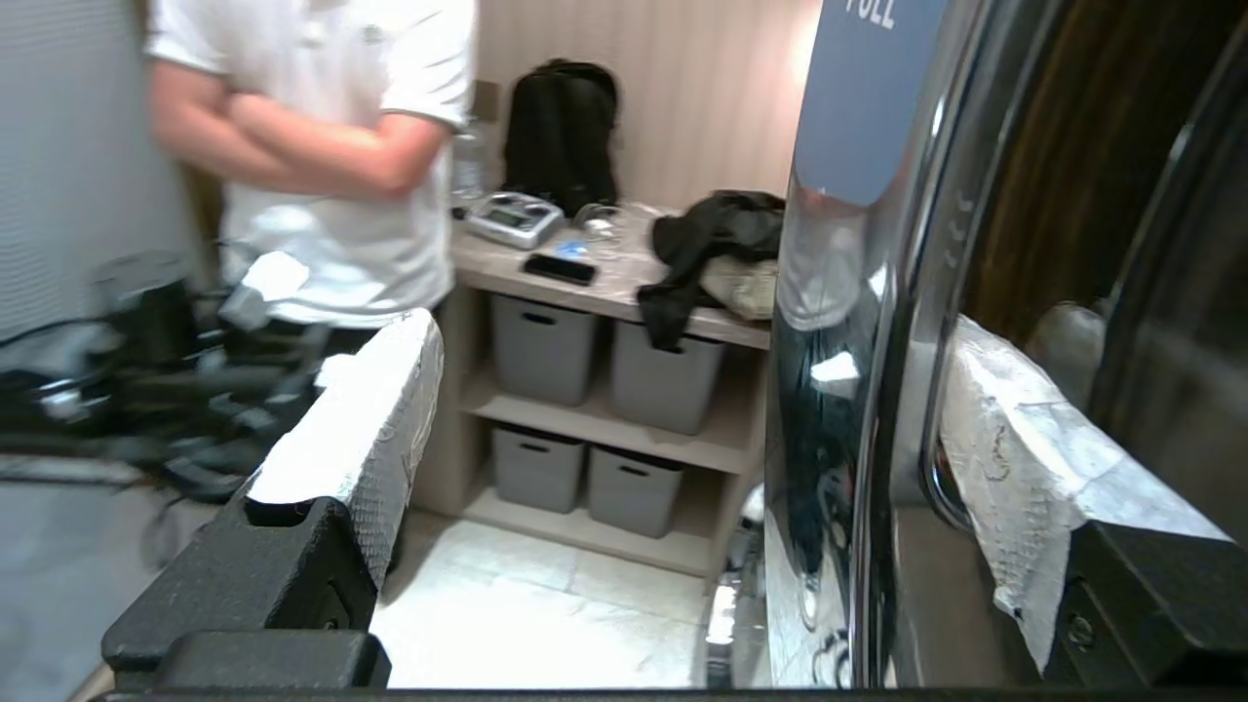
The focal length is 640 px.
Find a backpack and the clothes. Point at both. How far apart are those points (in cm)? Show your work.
Backpack: pixel (560, 126), depth ≈ 129.8 cm
Clothes: pixel (721, 239), depth ≈ 121.0 cm
Offset across the image ≈ 40.0 cm
Depth offset = 129.8 − 121.0 = 8.8 cm
Distance = √(offset across the image² + depth offset²) = √(40.0² + 8.8²) = 41.0 cm
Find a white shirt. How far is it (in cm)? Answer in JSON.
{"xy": [326, 65], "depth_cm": 93.2}
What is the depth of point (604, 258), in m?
1.341
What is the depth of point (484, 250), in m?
1.274
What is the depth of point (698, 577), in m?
1.747
